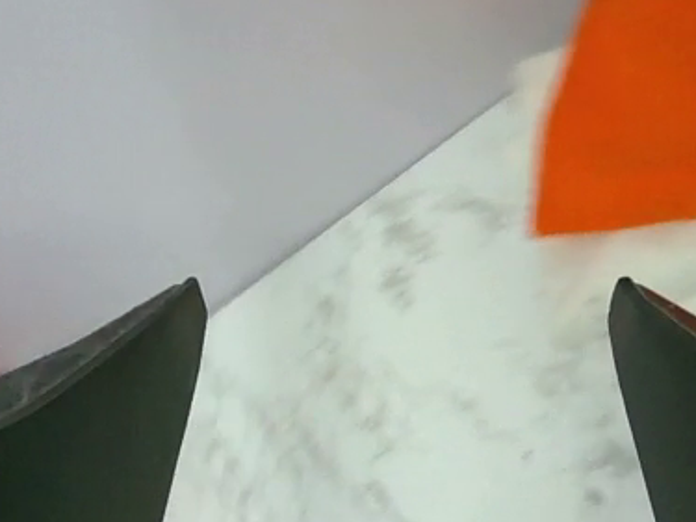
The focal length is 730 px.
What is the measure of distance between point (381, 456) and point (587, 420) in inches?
6.86

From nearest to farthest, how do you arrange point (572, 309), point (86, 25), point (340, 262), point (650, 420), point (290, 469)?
point (650, 420) → point (572, 309) → point (86, 25) → point (290, 469) → point (340, 262)

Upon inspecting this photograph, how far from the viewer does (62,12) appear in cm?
49.4

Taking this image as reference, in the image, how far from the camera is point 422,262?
63.4 cm

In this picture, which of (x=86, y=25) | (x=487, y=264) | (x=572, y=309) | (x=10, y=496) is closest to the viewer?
(x=10, y=496)

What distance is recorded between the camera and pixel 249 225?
70.9 centimetres

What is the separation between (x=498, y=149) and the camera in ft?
2.049

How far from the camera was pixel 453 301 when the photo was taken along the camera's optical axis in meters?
0.594

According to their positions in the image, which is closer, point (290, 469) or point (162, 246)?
point (290, 469)

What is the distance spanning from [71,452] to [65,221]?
23.59 inches

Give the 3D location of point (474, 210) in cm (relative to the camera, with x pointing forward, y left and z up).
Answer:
(61.7, -10.9, 4.3)

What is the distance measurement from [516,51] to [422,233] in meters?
0.179

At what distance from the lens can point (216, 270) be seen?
0.754 metres

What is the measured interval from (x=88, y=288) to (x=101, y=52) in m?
0.284

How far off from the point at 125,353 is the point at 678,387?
0.085 meters

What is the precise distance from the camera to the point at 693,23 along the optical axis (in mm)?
409

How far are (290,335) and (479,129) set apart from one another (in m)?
0.264

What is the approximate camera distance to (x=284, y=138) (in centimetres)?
63.0

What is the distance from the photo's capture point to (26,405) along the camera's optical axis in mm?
92

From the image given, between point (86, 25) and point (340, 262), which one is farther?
point (340, 262)

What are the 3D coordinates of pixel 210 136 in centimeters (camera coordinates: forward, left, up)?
(61.1, 11.4, 10.4)

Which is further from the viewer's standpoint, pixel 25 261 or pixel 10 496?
pixel 25 261

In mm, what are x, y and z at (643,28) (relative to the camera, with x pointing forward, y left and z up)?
(438, -188, 148)
